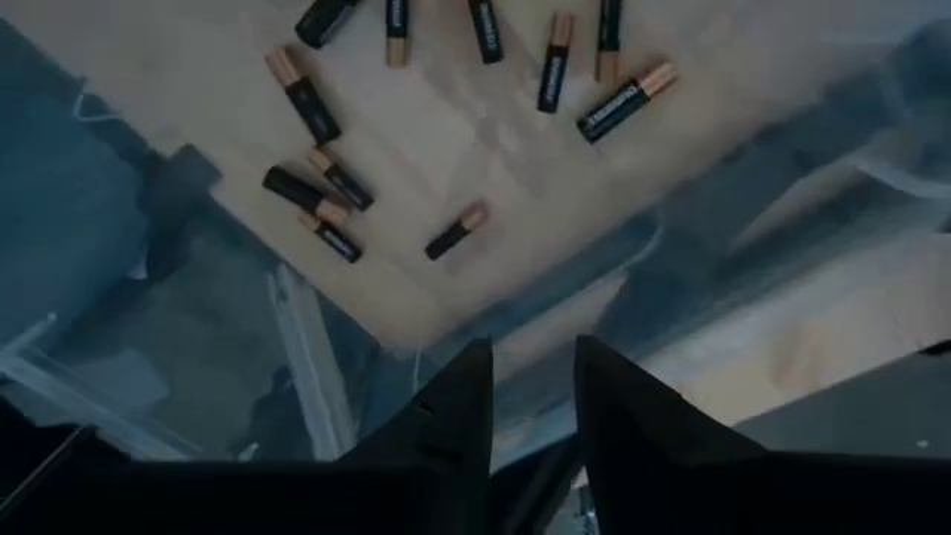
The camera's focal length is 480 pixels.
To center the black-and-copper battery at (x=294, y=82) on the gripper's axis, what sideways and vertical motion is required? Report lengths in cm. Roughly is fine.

Go 10 centimeters to the left and 6 centimeters up.

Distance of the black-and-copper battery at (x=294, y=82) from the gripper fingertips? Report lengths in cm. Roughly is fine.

The black-and-copper battery at (x=294, y=82) is 19 centimeters away.

